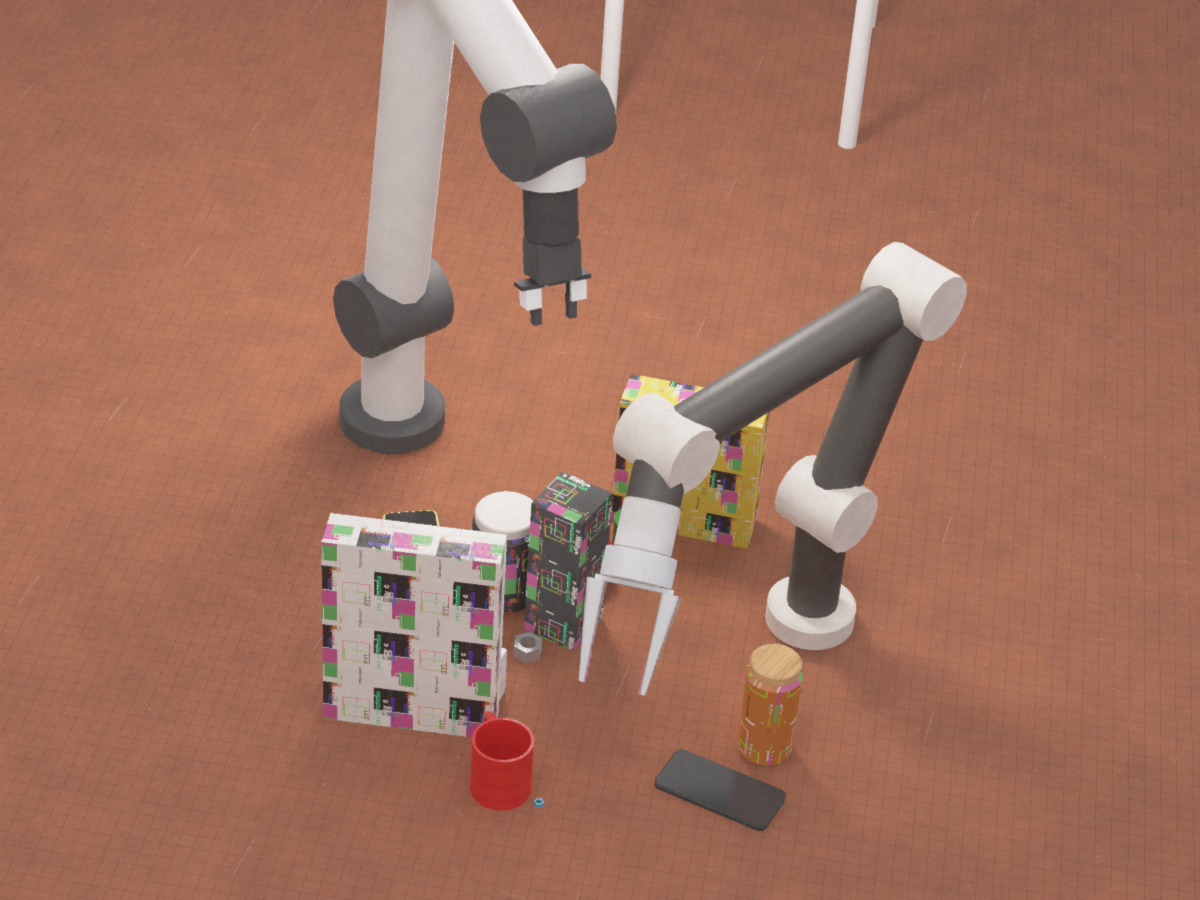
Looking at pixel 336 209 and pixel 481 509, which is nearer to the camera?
pixel 481 509

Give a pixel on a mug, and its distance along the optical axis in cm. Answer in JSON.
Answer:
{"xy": [501, 763], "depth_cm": 301.4}

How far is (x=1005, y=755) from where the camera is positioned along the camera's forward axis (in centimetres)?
317.7

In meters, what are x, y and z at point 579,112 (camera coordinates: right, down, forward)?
(-0.023, -0.381, 3.043)

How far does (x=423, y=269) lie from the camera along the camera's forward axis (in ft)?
11.18

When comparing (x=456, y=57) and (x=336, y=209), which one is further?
(x=456, y=57)

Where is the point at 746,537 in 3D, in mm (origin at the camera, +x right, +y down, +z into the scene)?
(186, 111, 3430)

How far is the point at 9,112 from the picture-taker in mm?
4142

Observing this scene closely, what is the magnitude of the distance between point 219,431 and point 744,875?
1001mm

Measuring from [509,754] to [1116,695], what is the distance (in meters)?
0.75

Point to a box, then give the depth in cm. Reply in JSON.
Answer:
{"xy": [411, 624], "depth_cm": 304.9}

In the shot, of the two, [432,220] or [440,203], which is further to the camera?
[440,203]

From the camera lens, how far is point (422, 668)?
308.9cm

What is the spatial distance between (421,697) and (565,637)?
23.0 cm

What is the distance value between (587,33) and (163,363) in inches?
43.54

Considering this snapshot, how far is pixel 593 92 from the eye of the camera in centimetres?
305.7

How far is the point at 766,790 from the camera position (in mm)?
3099

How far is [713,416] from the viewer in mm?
3065

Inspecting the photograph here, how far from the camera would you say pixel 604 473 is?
3543 millimetres
